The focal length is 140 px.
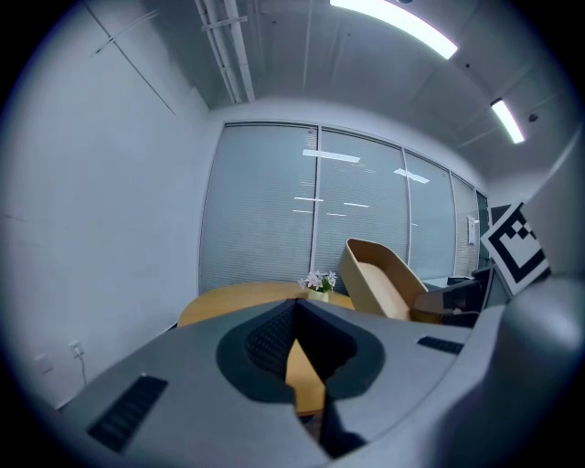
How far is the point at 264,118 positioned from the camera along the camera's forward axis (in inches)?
47.04

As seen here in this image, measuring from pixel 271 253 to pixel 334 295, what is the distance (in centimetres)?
61.4

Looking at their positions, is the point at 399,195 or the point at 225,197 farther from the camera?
the point at 399,195

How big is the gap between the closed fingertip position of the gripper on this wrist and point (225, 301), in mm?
727

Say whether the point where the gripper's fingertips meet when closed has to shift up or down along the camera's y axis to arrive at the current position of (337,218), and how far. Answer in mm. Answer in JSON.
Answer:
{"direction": "up", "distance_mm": 195}

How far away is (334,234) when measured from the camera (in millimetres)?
1220

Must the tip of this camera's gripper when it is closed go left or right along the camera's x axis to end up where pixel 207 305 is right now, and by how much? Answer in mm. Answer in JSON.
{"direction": "left", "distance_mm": 426}

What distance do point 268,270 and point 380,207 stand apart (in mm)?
1261

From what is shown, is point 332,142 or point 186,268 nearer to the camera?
point 186,268

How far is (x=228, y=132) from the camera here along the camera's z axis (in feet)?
3.90

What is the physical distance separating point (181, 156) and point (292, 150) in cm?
104.1

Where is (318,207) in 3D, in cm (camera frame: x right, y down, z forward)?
(22.3, -23.8, 121.9)

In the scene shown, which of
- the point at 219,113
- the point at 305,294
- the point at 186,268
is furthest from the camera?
the point at 219,113

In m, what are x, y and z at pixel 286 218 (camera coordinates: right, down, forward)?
(-0.063, -0.135, 1.199)

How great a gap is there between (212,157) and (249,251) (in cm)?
100.0

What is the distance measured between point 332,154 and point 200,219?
4.658 ft

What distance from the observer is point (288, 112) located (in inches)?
47.91

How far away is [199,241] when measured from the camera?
44.28 inches

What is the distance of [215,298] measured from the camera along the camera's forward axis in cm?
65.8

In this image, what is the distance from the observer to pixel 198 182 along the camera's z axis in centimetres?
112.0

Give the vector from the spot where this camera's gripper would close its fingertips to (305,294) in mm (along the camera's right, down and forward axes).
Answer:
(73, 358, 780)

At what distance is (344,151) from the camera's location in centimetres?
125.8

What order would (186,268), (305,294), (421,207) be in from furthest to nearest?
(421,207) → (186,268) → (305,294)

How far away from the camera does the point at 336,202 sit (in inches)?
48.50

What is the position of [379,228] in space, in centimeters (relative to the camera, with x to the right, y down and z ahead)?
(86.1, -5.3, 125.1)

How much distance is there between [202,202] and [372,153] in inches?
72.05

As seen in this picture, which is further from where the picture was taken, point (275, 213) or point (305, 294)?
point (275, 213)
